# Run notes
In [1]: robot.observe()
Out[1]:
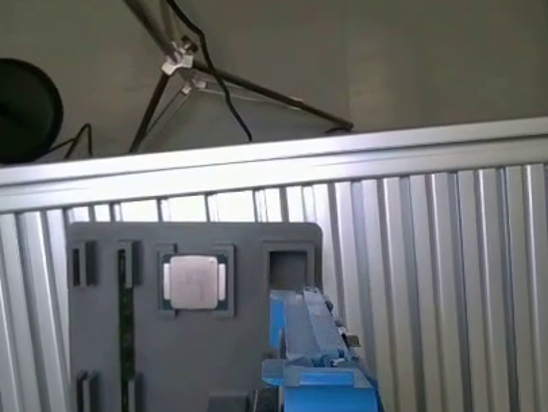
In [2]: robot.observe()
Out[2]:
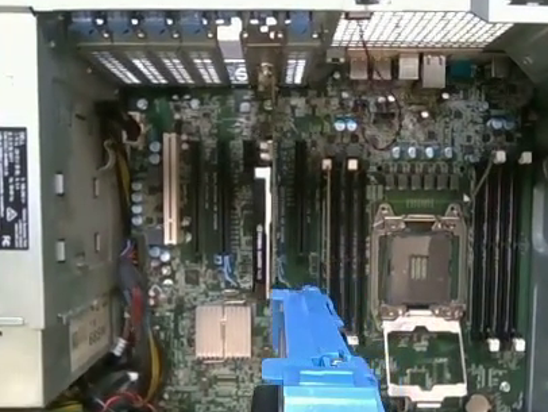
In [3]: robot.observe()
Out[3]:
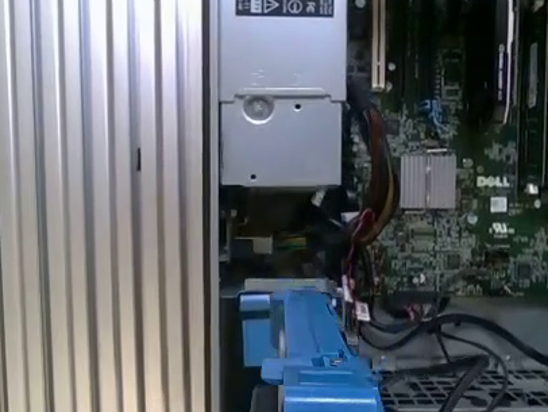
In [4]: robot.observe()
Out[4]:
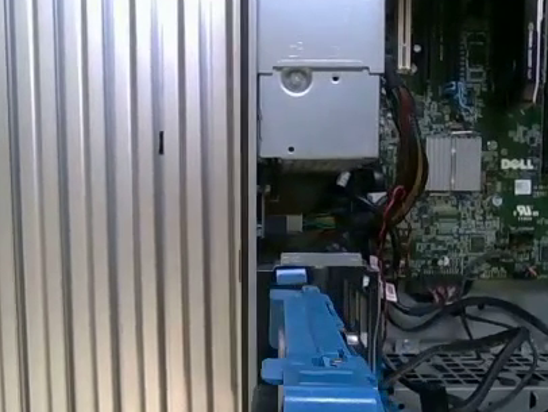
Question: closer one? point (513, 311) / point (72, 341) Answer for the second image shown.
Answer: Point (72, 341).

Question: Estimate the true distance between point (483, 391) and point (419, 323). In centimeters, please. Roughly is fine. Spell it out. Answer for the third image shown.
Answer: Seven centimetres.

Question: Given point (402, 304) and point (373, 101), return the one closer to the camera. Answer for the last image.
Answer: Point (373, 101).

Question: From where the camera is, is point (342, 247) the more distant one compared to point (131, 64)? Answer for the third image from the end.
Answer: Yes.

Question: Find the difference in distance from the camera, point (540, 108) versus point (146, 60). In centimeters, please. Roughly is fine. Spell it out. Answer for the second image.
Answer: Seven centimetres.

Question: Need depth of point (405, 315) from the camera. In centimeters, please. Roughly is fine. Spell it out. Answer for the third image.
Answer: Forty-three centimetres.

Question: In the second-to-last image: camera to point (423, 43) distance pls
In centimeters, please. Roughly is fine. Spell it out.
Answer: Forty-three centimetres.

